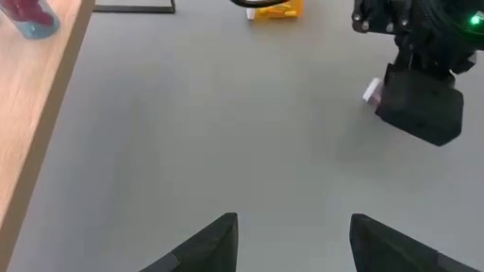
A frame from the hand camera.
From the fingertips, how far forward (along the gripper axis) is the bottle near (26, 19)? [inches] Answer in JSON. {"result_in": 3.8}
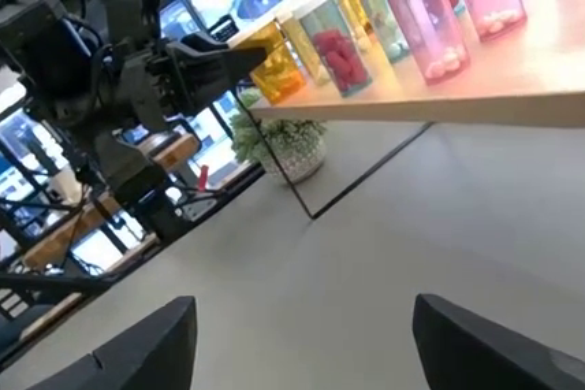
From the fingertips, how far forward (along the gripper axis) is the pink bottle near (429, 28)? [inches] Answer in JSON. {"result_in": 5.2}
